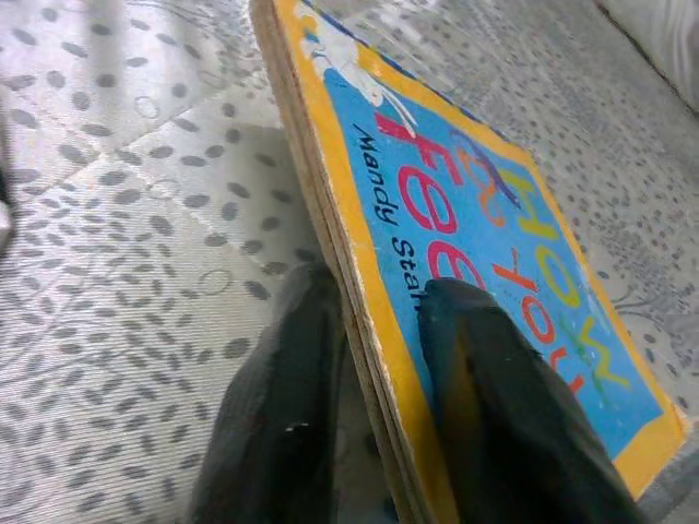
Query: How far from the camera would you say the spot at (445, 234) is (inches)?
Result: roughly 5.4 in
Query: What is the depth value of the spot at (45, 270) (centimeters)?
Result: roughly 11.3 cm
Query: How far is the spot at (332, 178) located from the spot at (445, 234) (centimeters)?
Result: roughly 4.4 cm
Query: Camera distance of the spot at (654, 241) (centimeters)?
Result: roughly 28.0 cm
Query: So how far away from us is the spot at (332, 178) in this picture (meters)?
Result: roughly 0.110 m
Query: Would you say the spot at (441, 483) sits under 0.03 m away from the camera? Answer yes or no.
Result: no
